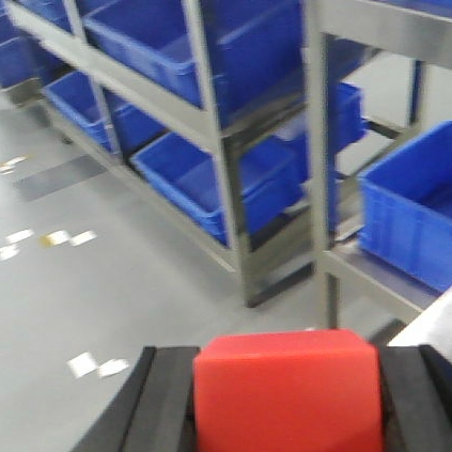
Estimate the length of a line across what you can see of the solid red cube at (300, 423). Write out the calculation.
Actual span ≈ 3.3 cm
Edges: (198, 428), (380, 420)
Span in pixels = √((380 − 198)² + (428 − 420)²) = 182 px
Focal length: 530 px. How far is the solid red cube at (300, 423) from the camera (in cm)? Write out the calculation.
Distance from the camera = focal length × actual span ÷ span in pixels = 530 × 3.3 ÷ 182 = 9.6 cm
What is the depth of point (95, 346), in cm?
139.7
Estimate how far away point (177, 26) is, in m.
1.45
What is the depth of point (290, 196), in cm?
149.3
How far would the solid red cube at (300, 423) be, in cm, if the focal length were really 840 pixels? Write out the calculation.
Distance from the camera = focal length × actual span ÷ span in pixels = 840 × 3.3 ÷ 182 = 15.2 cm
